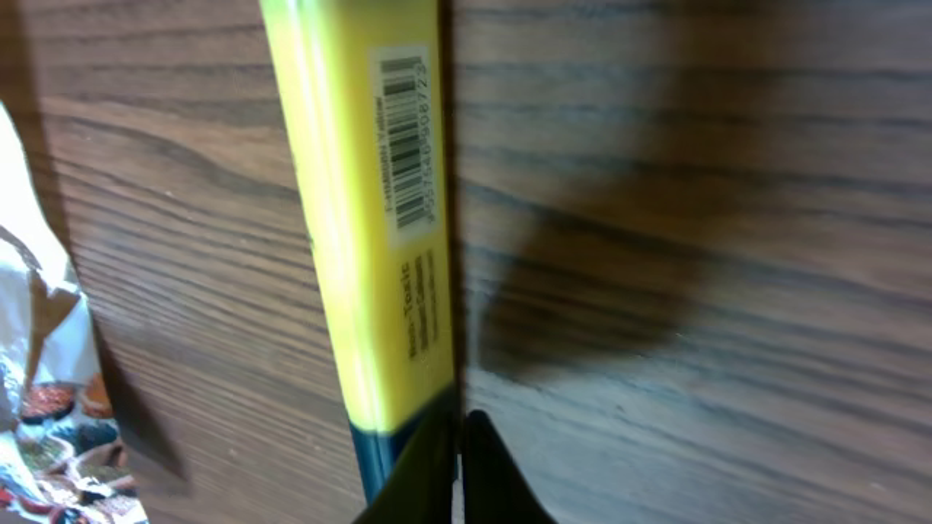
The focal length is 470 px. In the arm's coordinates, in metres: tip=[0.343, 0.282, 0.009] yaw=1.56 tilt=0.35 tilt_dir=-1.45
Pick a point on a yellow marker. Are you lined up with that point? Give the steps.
Yellow marker: pixel (354, 45)
Where the gripper would land: (484, 384)
Gap right in the image ≈ -0.014 m
Gap up in the image ≈ 0.072 m
Image right, in the arm's axes = (cos(yaw), sin(yaw)) = (cos(1.56), sin(1.56)) = (0.011, 1.000)
Image up, in the arm's axes = (-sin(yaw), cos(yaw)) = (-1.000, 0.011)
Move = gap right · image right + gap up · image up = -0.014 · (0.011, 1.000) + 0.072 · (-1.000, 0.011) = (-0.072, -0.013) m
Target = tip + move = (0.343, 0.282) + (-0.072, -0.013) = (0.271, 0.269) m
Distance to move = √((-0.072)² + (-0.013)²) = 0.073 m
Lined up (within 0.02 m)? 0.073 ≥ 0.02, so no
